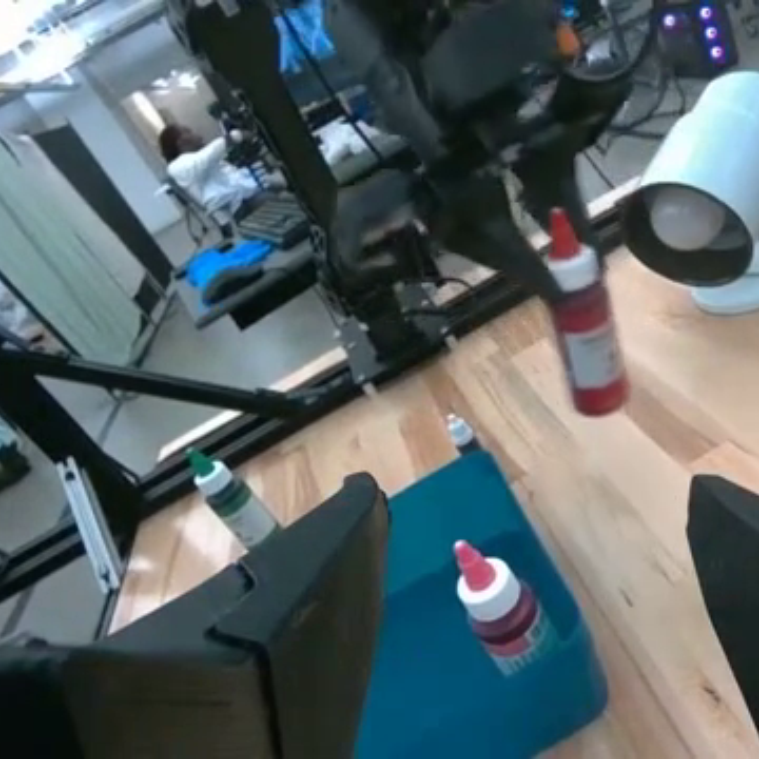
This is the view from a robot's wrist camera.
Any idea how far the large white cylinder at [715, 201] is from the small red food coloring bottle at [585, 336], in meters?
0.21m
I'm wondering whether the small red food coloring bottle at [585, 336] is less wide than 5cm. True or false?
true
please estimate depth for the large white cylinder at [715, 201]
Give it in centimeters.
50cm
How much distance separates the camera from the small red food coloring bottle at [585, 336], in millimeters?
368mm
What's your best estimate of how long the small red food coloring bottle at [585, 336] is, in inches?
5in
